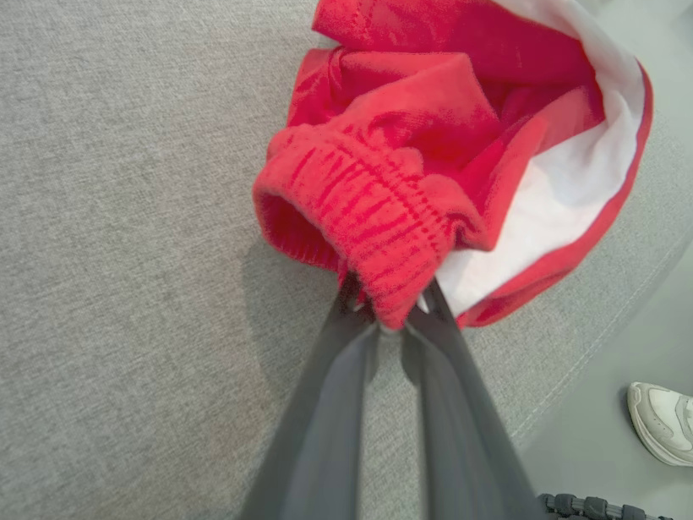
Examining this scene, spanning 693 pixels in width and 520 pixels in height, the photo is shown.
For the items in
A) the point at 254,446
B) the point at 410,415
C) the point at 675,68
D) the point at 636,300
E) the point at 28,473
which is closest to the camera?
the point at 28,473

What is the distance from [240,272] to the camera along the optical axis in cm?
14.8

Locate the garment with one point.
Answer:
(423,141)

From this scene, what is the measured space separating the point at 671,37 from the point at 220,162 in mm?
2234

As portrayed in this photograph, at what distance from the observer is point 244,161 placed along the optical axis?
0.542 ft

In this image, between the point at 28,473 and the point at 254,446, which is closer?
the point at 28,473

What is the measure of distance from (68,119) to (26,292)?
64mm

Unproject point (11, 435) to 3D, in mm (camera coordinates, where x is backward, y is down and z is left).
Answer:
(-110, 46, 88)

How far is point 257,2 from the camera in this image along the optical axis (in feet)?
0.696

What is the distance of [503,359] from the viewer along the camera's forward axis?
0.193 metres

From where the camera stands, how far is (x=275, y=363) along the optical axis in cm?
14.4

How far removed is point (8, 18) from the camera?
0.155 meters

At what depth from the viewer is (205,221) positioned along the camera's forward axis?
15.0 cm

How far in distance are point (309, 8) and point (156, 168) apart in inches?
5.60

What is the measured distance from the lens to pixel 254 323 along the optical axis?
0.145 m

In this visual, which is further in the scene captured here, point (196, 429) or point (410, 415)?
point (410, 415)

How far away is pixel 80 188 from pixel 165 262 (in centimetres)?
3.8

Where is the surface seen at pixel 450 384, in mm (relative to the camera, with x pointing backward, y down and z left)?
(-67, 20, -17)
